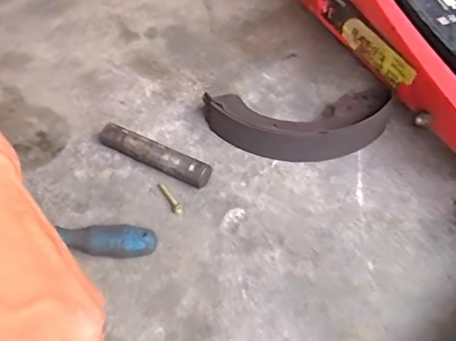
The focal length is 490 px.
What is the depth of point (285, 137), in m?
0.51
